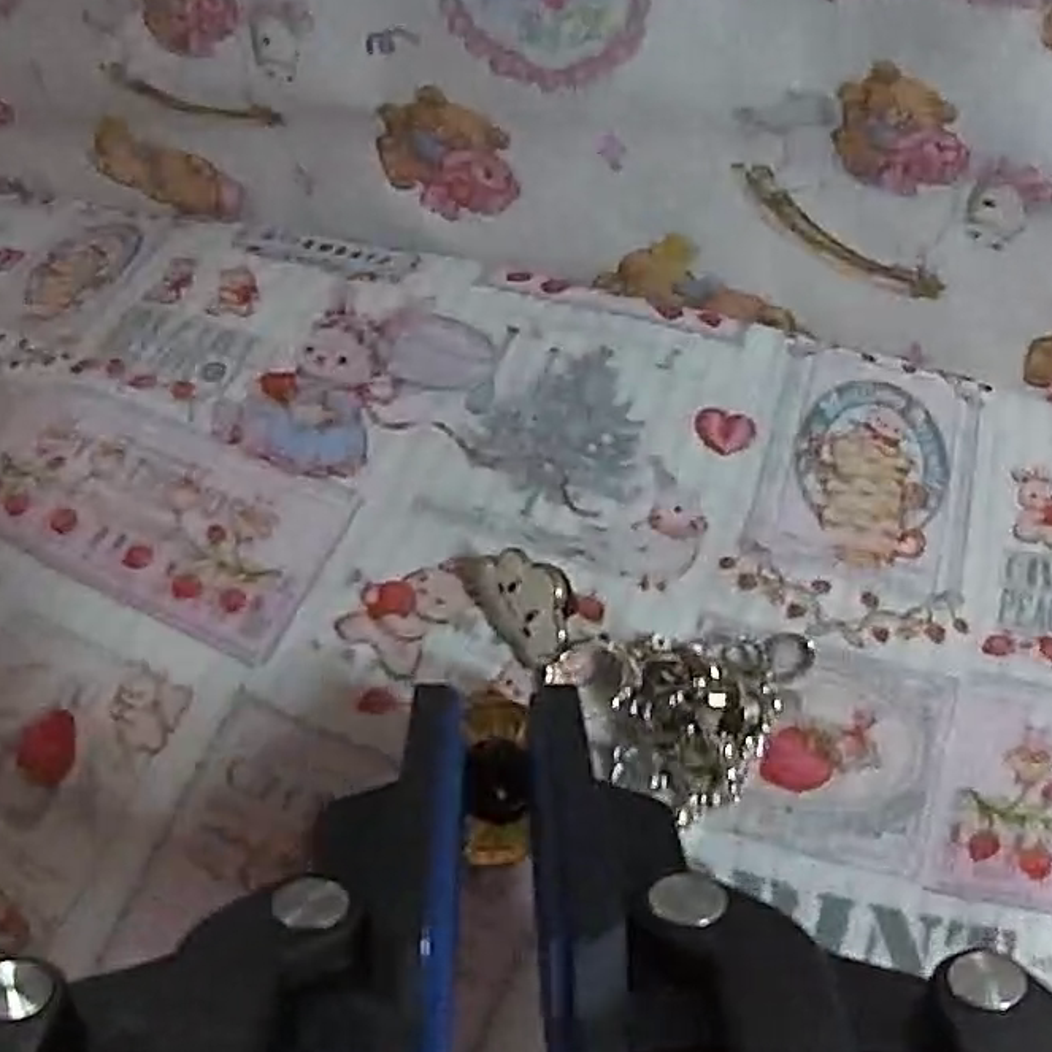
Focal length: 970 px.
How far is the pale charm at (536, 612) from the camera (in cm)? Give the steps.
True span ≈ 1.9 cm
Edge pixels: (491, 553), (565, 649)
Span in pixels = √((565 − 491)² + (649 − 553)²) = 121 px
Depth = focal length × true span / span in pixels = 970 × 1.9 / 121 = 15.2 cm
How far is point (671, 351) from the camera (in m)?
0.176
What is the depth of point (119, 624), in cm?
14.8
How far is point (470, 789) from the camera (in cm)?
11.3
